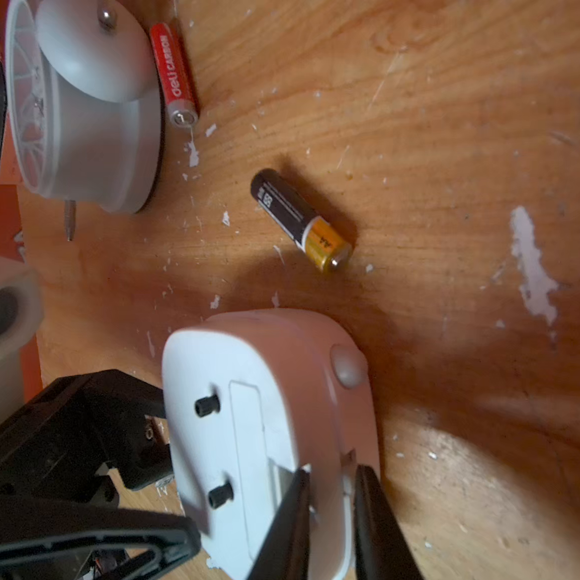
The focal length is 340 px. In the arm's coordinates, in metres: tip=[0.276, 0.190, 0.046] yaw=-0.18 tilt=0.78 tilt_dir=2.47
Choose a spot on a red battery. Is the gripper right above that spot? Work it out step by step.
Red battery: at (175, 82)
Where the gripper would land: (380, 453)
Offset right in the picture ≈ -0.123 m
Offset up in the picture ≈ 0.139 m
Picture right, in the arm's axes = (cos(yaw), sin(yaw)) = (cos(-0.18), sin(-0.18)) = (0.984, -0.179)
Picture up, in the arm's axes = (-sin(yaw), cos(yaw)) = (0.179, 0.984)
Move = offset right × picture right + offset up × picture up = -0.123 × (0.984, -0.179) + 0.139 × (0.179, 0.984) = (-0.096, 0.159) m
New position = tip + move = (0.276, 0.190) + (-0.096, 0.159) = (0.180, 0.349) m
Distance to move = √((-0.096)² + 0.159²) = 0.186 m
Lined up (within 0.02 m)? 0.186 ≥ 0.02, so no
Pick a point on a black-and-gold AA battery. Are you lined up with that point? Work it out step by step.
Black-and-gold AA battery: at (306, 227)
Where the gripper would land: (380, 453)
Offset right in the picture ≈ -0.030 m
Offset up in the picture ≈ 0.069 m
Picture right, in the arm's axes = (cos(yaw), sin(yaw)) = (cos(-0.18), sin(-0.18)) = (0.984, -0.179)
Picture up, in the arm's axes = (-sin(yaw), cos(yaw)) = (0.179, 0.984)
Move = offset right × picture right + offset up × picture up = -0.030 × (0.984, -0.179) + 0.069 × (0.179, 0.984) = (-0.017, 0.073) m
New position = tip + move = (0.276, 0.190) + (-0.017, 0.073) = (0.259, 0.263) m
Distance to move = √((-0.017)² + 0.073²) = 0.075 m
Lined up (within 0.02 m)? 0.075 ≥ 0.02, so no
